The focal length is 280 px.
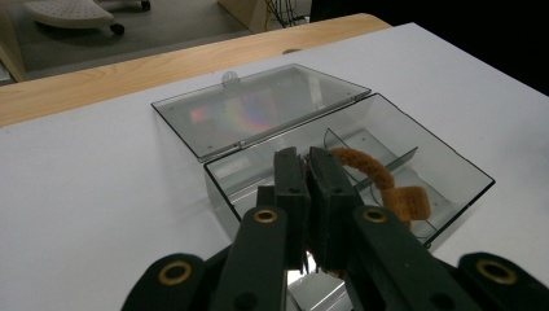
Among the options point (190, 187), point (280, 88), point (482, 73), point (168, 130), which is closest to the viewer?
point (190, 187)

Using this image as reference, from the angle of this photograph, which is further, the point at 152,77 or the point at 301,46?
the point at 301,46

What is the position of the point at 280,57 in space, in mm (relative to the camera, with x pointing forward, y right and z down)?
(368, 7, -129)

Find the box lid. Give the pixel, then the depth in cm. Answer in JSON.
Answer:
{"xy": [259, 110], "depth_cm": 27.4}

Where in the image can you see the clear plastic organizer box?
(424,139)

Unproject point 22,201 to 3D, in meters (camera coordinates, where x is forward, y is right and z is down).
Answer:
(0.201, -0.182, 0.033)

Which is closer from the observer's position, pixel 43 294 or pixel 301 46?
pixel 43 294

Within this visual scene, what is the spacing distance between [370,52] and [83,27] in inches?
63.26

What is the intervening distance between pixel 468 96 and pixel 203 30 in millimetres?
1638

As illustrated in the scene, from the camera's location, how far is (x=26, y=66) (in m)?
1.289

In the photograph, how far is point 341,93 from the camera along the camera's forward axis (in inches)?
10.41

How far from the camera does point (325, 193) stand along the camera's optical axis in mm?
80

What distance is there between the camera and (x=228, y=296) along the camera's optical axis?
48 millimetres

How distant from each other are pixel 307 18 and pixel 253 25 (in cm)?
34.0

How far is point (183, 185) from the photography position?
22.5 centimetres

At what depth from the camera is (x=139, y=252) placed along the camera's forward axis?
0.188 metres

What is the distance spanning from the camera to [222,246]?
0.646 feet

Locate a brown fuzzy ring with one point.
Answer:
(382, 185)

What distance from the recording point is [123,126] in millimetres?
259

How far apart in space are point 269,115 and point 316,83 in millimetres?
73
